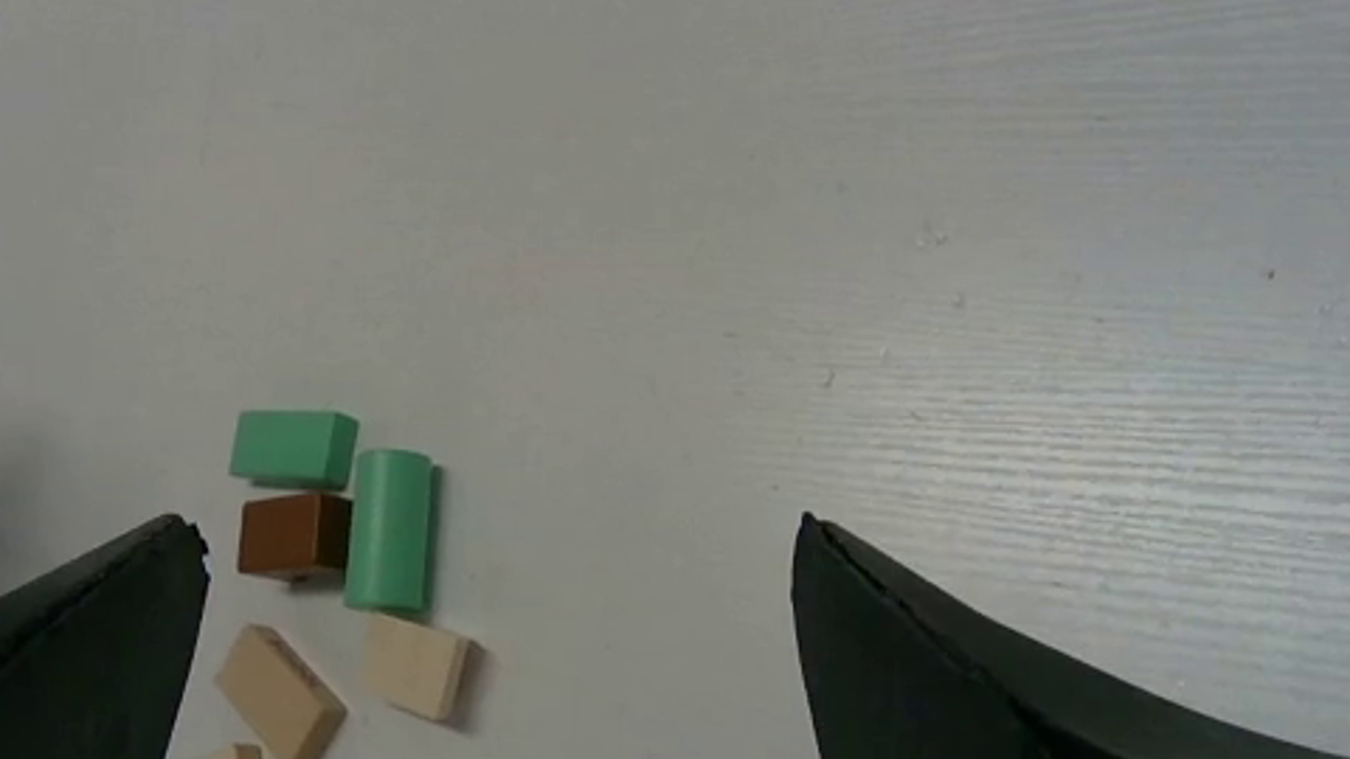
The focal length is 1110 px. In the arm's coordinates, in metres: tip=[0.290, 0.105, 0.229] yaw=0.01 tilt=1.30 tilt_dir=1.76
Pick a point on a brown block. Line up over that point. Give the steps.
Brown block: pixel (293, 535)
Going straight down, the gripper lands at: (924, 698)
Offset right in the picture ≈ -0.229 m
Offset up in the picture ≈ 0.072 m
Picture right, in the arm's axes = (cos(yaw), sin(yaw)) = (cos(0.01), sin(0.01)) = (1.000, 0.010)
Picture up, in the arm's axes = (-sin(yaw), cos(yaw)) = (-0.010, 1.000)
Move = offset right * picture right + offset up * picture up = -0.229 * (1.000, 0.010) + 0.072 * (-0.010, 1.000) = (-0.230, 0.070) m
Goal = tip + move = (0.290, 0.105) + (-0.230, 0.070) = (0.060, 0.175) m
Distance to move = sqrt((-0.230)^2 + 0.070^2) = 0.240 m
Lined up already (within 0.02 m)? 0.240 >= 0.02, so no
